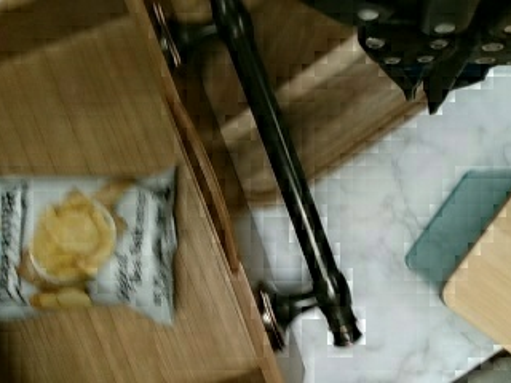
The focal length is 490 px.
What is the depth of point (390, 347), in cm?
46.5
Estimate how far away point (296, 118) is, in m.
0.443
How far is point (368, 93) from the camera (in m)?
0.443
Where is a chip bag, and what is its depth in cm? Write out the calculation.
Pixel: (80, 243)
Edge pixels: (79, 177), (79, 307)
Size in the image = 307 - 177 = 130 px
True size ≈ 10.5 cm
Distance from the camera = focal length * true size / size in the image = 490 * 10.5 / 130 = 39.6 cm
